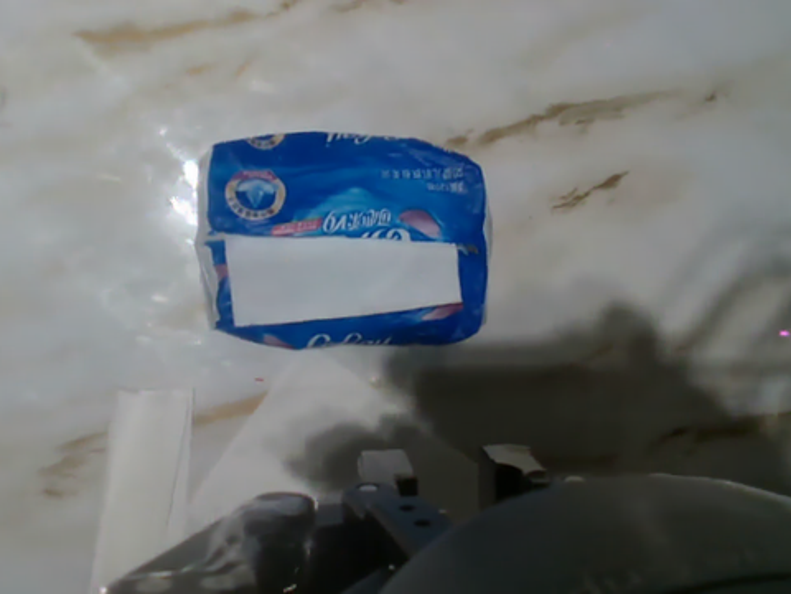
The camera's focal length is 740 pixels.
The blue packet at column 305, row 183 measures 6 inches across.
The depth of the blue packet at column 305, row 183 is 15 inches.
